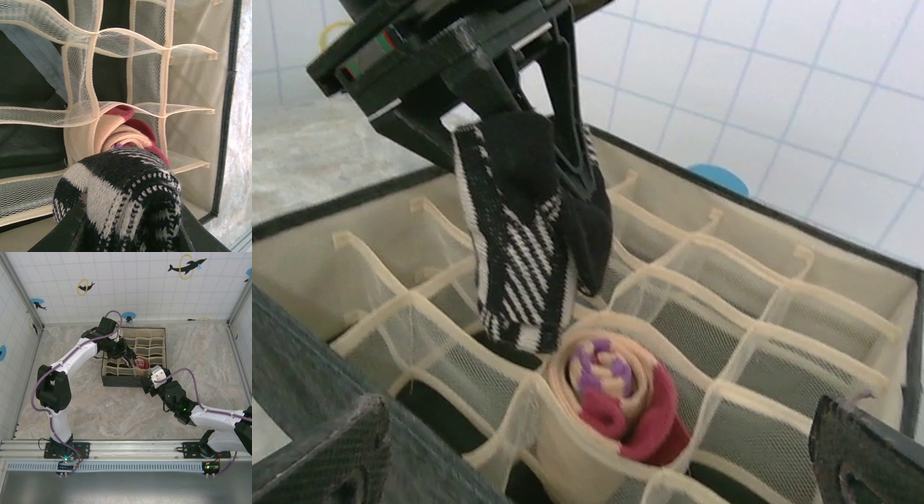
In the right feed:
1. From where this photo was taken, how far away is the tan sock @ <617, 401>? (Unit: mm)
218
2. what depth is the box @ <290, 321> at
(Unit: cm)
21
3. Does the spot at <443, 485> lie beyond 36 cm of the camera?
Nope.
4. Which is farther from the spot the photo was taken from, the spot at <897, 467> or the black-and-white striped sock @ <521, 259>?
black-and-white striped sock @ <521, 259>
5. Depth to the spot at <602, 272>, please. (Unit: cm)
21
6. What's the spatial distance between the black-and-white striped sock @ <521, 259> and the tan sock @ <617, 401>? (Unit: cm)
8
